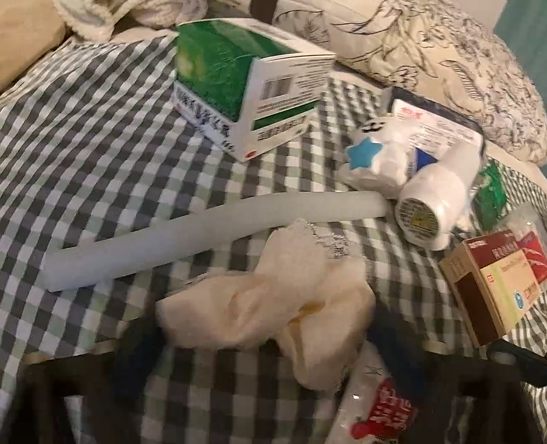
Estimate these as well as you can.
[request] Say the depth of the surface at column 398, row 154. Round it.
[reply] 6 inches
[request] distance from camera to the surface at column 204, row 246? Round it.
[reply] 5 inches
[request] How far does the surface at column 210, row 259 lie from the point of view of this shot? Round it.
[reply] 5 inches
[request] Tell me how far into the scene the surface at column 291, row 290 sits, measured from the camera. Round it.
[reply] 4 inches
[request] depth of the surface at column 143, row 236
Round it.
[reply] 5 inches
